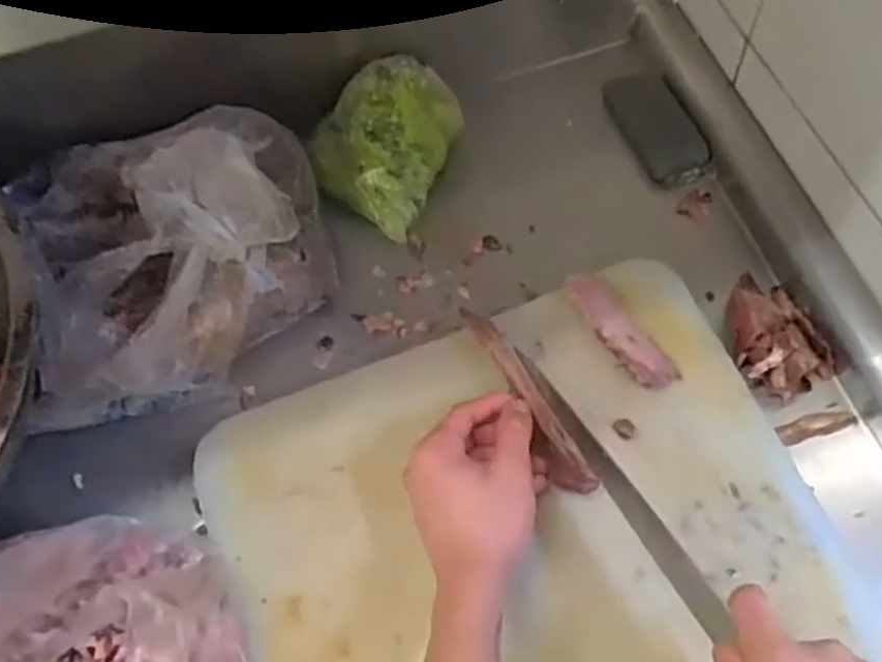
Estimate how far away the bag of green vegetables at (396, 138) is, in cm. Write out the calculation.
Endpoints: (433, 69), (341, 201)
True span ≈ 13.7 cm
Span in the image = √((433 - 341)² + (201 - 69)²) = 161 px
Focal length ≈ 770 px
Distance from the camera = focal length · true span / span in the image = 770 · 13.7 / 161 = 65.5 cm
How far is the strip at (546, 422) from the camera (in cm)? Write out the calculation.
Endpoints: (461, 307), (582, 493)
True span ≈ 15.8 cm
Span in the image = √((582 - 461)² + (493 - 307)²) = 222 px
Distance from the camera = focal length · true span / span in the image = 770 · 15.8 / 222 = 54.8 cm
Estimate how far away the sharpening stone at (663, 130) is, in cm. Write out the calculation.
Endpoints: (623, 76), (691, 182)
True span ≈ 11.3 cm
Span in the image = √((691 - 623)² + (182 - 76)²) = 126 px
Distance from the camera = focal length · true span / span in the image = 770 · 11.3 / 126 = 69.1 cm
